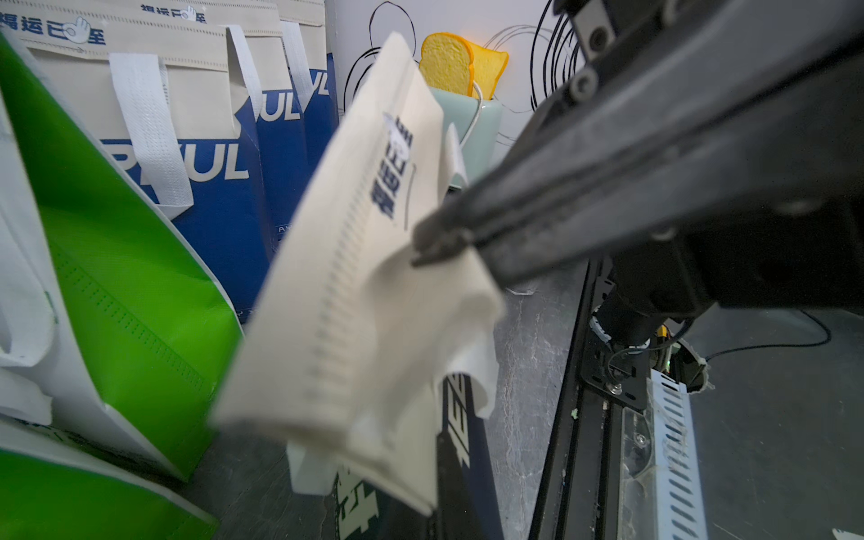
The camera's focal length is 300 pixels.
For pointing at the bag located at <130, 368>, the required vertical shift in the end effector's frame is down.
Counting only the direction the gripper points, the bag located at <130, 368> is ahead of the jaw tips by 71 mm.
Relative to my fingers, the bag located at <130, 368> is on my left.
